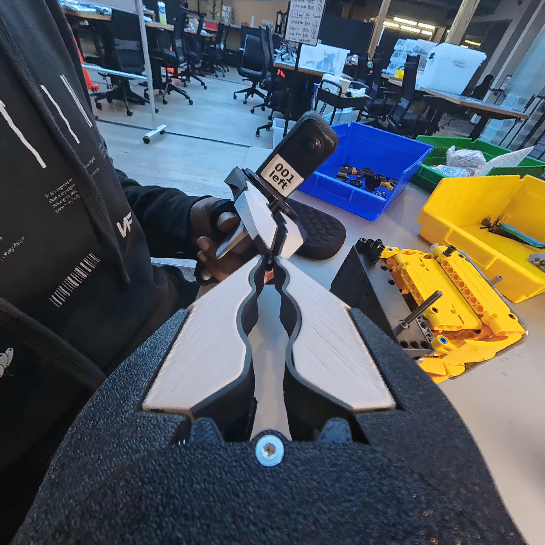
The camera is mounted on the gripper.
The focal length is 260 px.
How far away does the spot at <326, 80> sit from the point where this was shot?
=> I'd say 197.8 centimetres.
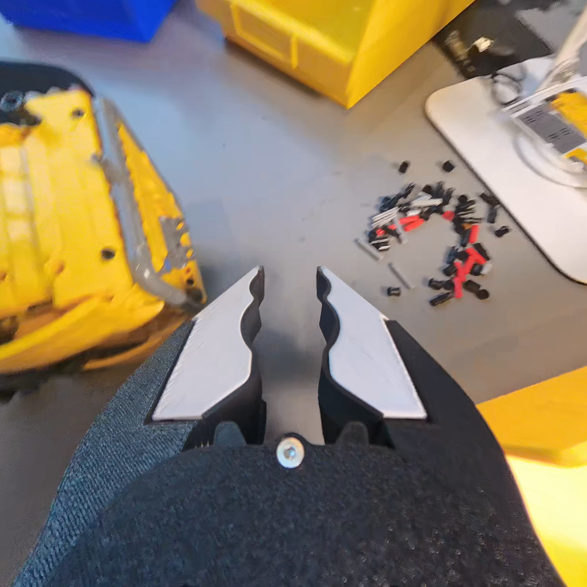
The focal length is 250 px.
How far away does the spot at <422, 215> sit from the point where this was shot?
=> I'd say 20.2 centimetres.
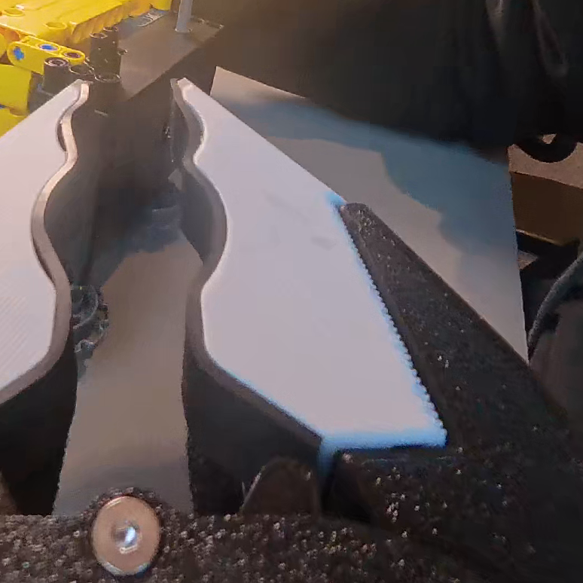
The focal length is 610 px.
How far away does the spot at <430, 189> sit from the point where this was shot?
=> I'd say 37.4 centimetres.
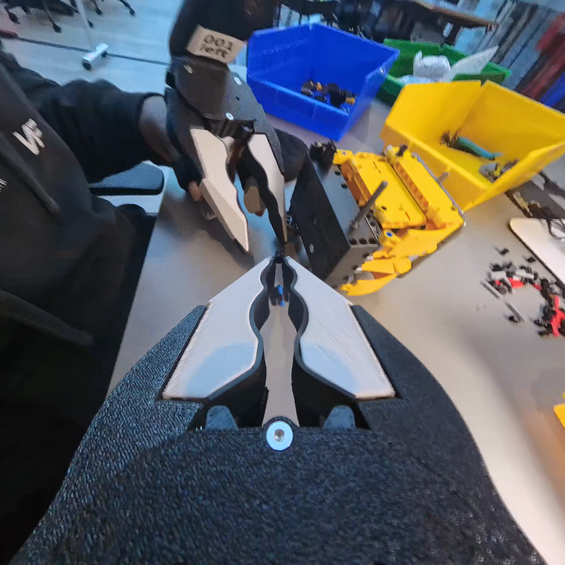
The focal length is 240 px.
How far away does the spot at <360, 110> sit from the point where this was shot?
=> I'd say 48.0 centimetres.
